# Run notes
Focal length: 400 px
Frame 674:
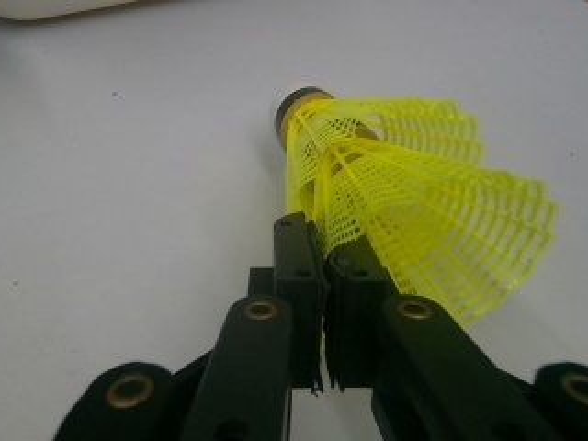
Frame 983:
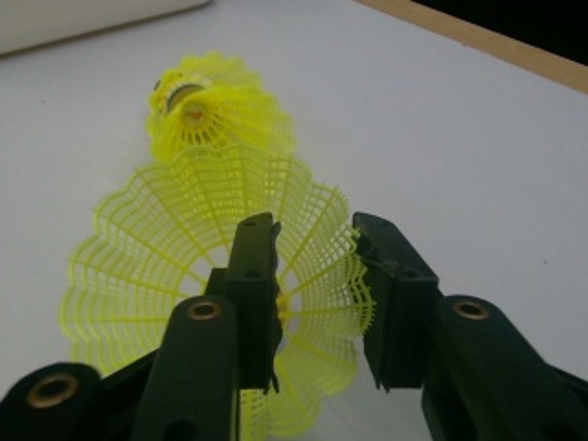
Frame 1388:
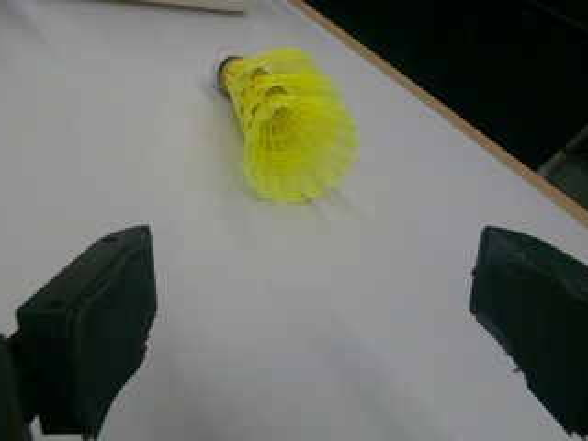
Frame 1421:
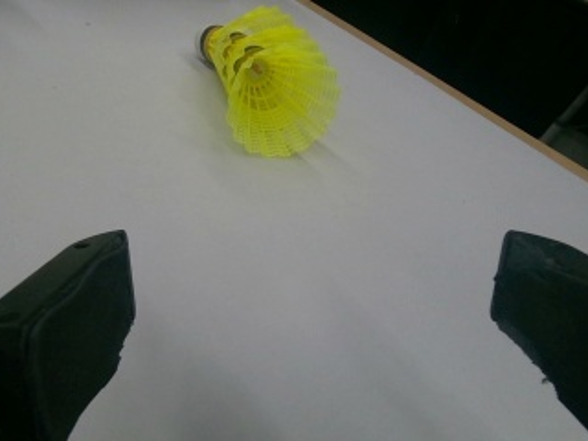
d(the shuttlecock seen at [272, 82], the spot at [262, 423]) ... 184mm
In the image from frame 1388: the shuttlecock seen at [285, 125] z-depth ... 246mm
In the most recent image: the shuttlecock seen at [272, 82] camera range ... 237mm
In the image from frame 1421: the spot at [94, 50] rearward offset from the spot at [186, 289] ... 108mm
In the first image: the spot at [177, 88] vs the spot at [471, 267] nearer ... The spot at [471, 267]
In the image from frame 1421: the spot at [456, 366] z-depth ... 170mm
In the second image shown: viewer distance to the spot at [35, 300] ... 156mm
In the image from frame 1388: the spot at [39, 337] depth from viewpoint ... 60mm
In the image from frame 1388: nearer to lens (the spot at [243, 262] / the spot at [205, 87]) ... The spot at [243, 262]
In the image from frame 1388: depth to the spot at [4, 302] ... 138mm
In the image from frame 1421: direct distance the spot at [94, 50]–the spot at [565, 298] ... 294mm
